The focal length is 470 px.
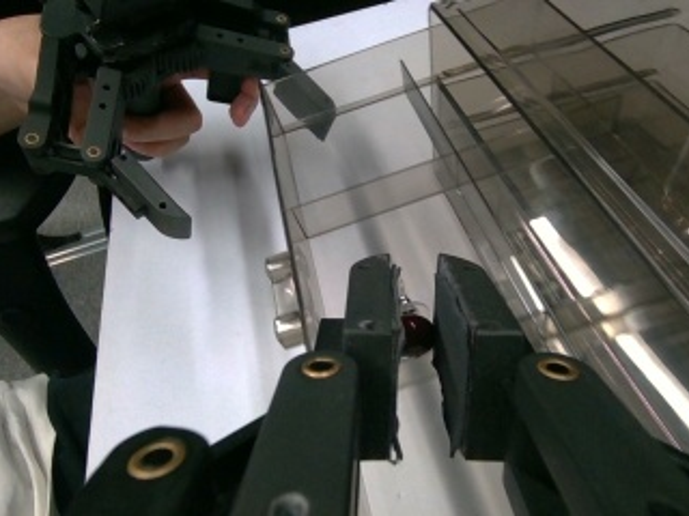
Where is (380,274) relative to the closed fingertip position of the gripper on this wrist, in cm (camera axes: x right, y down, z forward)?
(-0.7, -0.3, -1.8)

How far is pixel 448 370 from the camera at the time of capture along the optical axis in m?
0.084

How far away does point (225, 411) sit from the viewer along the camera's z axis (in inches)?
8.75

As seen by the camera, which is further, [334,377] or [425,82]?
[425,82]

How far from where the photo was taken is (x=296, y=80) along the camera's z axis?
0.714 feet

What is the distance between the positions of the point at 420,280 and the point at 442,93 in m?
0.095

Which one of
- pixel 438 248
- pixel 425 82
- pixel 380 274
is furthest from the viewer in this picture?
pixel 438 248

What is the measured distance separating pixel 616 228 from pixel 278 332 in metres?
0.101

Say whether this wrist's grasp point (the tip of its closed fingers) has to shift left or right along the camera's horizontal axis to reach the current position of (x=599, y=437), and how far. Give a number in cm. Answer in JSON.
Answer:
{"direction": "right", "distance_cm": 1.6}

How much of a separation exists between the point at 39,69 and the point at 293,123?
0.367 feet

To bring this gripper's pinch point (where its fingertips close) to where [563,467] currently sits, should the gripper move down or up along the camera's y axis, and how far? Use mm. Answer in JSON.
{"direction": "down", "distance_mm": 18}

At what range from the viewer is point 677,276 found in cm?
10.8

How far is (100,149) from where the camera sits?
0.672 ft

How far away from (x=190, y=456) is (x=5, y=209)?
337 millimetres

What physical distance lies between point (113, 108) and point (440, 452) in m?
0.207

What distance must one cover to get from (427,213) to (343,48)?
21.5cm

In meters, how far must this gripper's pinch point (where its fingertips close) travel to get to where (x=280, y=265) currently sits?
0.060

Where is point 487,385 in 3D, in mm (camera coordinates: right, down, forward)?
(23, 20, 73)

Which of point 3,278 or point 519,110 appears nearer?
point 519,110

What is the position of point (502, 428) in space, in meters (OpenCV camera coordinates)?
(0.026, 0.028, 0.075)

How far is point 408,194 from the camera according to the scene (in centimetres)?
18.2

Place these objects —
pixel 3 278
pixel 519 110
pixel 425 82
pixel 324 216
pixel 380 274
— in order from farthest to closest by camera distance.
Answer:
1. pixel 3 278
2. pixel 425 82
3. pixel 324 216
4. pixel 519 110
5. pixel 380 274

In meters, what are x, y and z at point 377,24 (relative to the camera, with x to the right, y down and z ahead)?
(0.031, -0.214, 0.425)

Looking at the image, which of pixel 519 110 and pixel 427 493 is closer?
pixel 519 110

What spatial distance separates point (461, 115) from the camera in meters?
0.214

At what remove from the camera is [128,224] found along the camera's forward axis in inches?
12.48

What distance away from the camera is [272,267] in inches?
6.32
